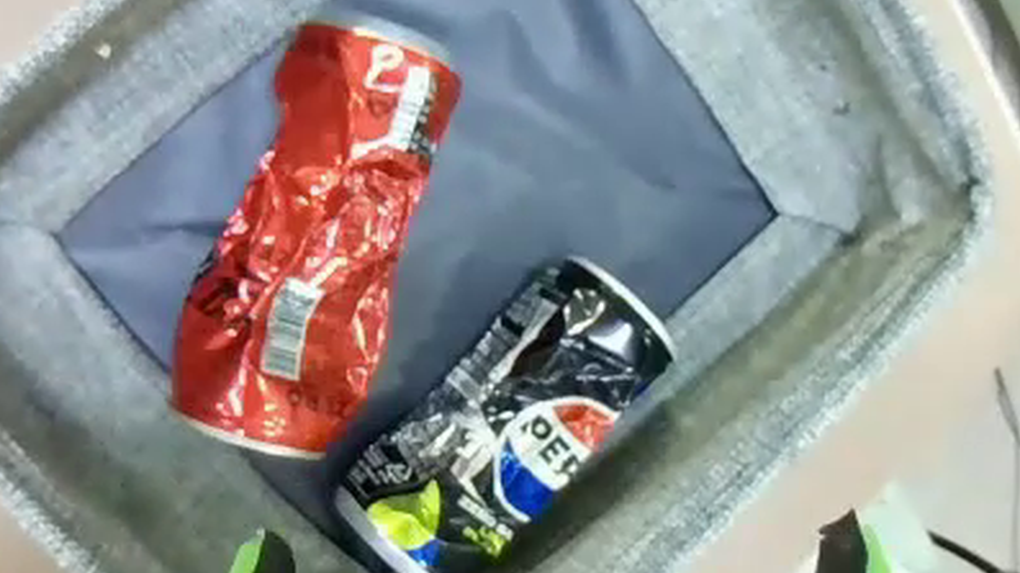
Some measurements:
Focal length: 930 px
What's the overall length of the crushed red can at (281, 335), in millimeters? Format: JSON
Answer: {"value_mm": 125}
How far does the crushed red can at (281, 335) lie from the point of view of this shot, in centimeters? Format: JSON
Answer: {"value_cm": 25.7}
